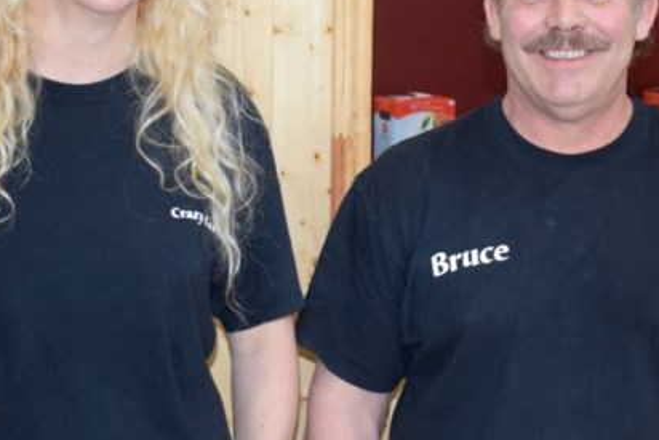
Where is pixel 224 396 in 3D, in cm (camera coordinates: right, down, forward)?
(-16, 27, 227)

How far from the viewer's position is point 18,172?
1435mm

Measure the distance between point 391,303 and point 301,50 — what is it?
74cm

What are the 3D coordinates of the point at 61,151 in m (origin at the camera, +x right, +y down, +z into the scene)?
(-0.26, -0.07, 1.45)

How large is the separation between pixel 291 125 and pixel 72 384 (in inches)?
37.8

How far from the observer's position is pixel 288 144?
230 cm

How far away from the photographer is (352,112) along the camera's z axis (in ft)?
7.59

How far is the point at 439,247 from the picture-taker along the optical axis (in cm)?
161

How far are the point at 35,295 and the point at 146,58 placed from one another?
0.28 meters

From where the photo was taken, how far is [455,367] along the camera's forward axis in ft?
5.23

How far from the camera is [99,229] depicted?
1426 millimetres

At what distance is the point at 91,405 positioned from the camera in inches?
55.3

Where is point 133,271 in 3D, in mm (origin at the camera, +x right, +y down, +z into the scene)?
(-187, 49, 1427)

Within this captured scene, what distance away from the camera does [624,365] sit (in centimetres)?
158

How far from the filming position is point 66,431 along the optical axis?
140 centimetres

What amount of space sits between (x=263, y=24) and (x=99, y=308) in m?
0.94

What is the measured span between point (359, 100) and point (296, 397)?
31.2 inches

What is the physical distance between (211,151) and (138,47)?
0.44ft
